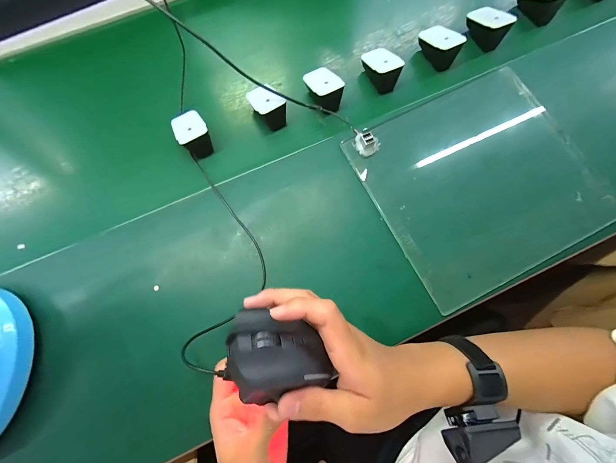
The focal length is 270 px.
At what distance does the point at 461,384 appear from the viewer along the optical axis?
239mm

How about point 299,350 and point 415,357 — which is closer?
point 299,350

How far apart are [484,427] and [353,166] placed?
12.75 inches

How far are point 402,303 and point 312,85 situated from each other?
34.1 cm

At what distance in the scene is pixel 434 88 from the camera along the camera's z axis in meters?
0.49

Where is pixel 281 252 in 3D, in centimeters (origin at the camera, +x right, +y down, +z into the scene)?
(-3.6, 2.9, 37.1)

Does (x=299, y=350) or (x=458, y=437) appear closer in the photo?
(x=299, y=350)

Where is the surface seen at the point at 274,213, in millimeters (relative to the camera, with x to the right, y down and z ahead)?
(-47, -25, 381)

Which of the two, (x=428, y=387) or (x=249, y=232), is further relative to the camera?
(x=249, y=232)

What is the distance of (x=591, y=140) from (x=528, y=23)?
1.454ft

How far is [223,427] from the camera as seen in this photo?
0.26 meters

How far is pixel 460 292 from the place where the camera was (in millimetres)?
351

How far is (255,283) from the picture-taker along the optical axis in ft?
1.18

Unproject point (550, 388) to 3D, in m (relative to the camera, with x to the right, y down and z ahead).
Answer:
(0.247, 0.160, 0.277)

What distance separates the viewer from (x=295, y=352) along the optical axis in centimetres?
20.5

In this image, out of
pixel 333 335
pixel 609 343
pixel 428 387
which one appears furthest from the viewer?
pixel 609 343

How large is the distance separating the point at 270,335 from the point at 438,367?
16.1 cm

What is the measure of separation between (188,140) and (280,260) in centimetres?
21.2

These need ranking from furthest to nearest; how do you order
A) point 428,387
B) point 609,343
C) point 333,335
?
point 609,343, point 428,387, point 333,335

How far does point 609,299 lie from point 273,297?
0.55 metres

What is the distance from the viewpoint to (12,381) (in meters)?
0.30

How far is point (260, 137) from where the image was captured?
0.45 meters

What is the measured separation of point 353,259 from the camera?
0.37 m
